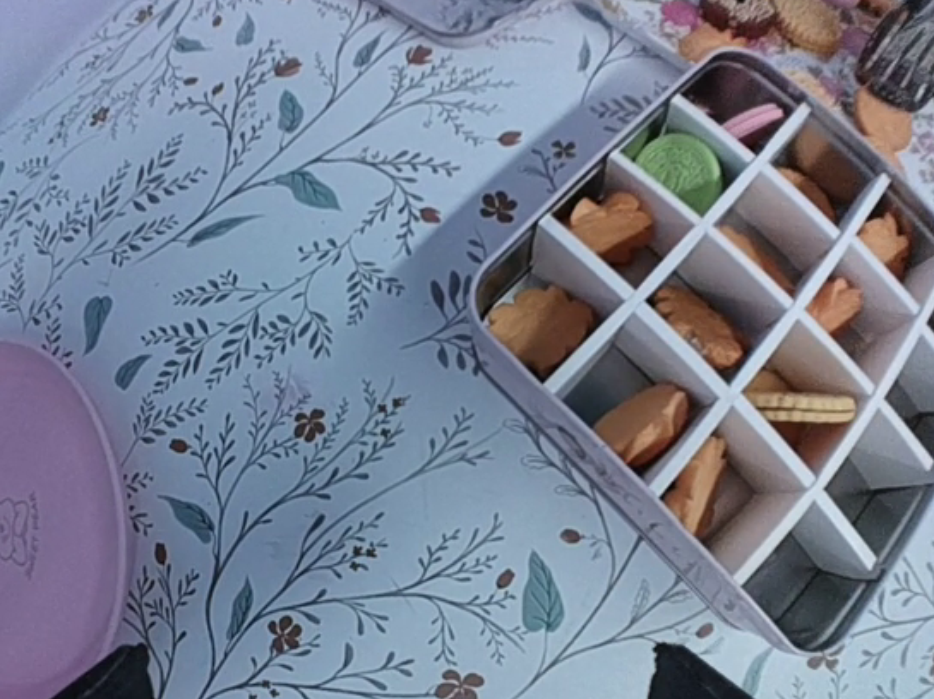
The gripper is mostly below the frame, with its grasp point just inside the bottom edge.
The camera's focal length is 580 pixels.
Q1. Is the pink plate at <2, 518> right of the gripper or left of it?
A1. left

Q2. After going 30 centimetres forward, am I still short of the pink plate at <2, 518>? Yes or no?
A2. No

